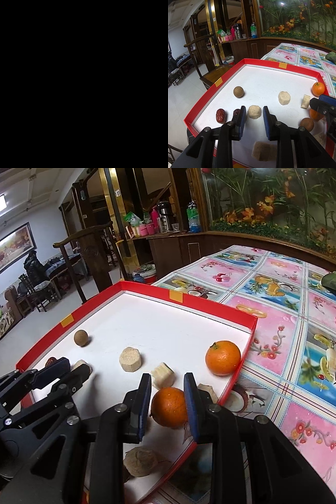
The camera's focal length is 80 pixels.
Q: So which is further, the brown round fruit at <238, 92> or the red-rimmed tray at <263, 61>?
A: red-rimmed tray
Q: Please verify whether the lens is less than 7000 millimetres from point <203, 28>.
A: Yes.
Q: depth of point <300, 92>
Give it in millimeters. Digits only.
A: 163
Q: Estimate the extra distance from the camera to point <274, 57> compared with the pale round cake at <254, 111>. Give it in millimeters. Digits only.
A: 214
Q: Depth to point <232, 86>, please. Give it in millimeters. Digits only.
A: 201
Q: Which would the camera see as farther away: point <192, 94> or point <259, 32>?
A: point <192, 94>
